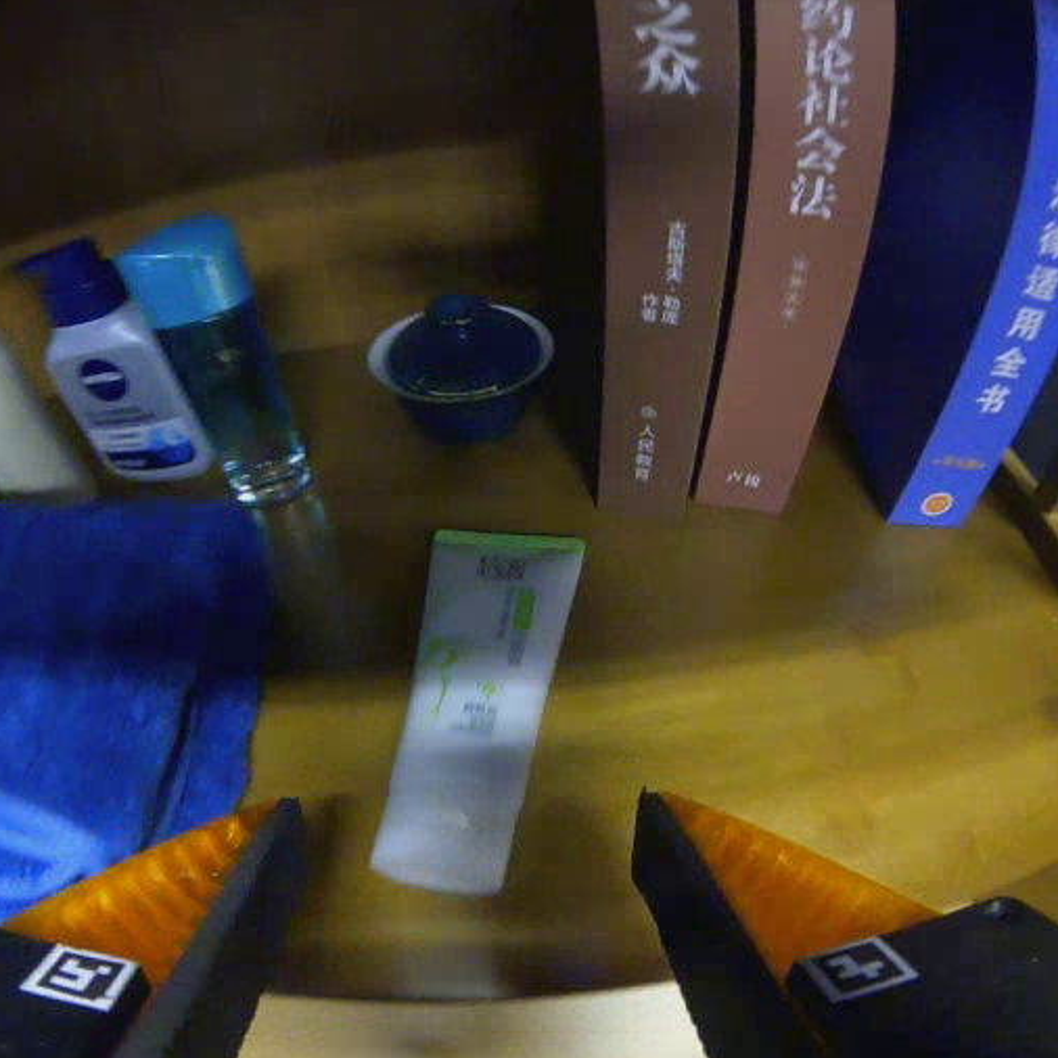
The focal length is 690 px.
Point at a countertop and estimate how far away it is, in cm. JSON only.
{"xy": [877, 701], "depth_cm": 19.9}
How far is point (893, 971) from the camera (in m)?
0.056
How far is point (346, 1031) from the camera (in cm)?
14.4
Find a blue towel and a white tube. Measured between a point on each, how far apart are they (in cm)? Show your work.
Blue towel: pixel (19, 693), depth ≈ 15.7 cm
White tube: pixel (479, 711), depth ≈ 21.5 cm
Gap in the image plane ≈ 13.0 cm
Depth gap = 21.5 - 15.7 = 5.8 cm
Distance = sqrt(gap in the image plane^2 + depth gap^2) = sqrt(13.0^2 + 5.8^2) = 14.2 cm
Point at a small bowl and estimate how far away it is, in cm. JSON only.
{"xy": [461, 364], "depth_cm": 26.2}
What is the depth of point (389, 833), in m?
0.188
